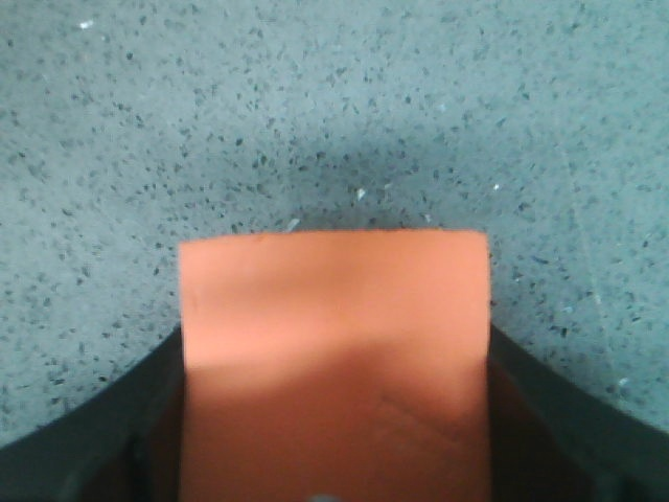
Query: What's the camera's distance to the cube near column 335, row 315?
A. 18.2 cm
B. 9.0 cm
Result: B
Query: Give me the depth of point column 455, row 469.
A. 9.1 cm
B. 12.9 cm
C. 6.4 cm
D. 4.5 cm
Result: A
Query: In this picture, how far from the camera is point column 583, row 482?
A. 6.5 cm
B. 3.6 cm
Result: A
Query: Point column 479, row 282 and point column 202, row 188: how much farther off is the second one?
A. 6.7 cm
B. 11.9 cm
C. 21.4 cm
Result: A
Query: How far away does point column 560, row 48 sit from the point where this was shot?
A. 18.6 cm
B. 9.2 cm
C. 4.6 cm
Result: A
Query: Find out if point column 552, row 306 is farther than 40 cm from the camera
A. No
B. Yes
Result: A
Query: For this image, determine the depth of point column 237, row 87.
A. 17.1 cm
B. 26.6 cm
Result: A
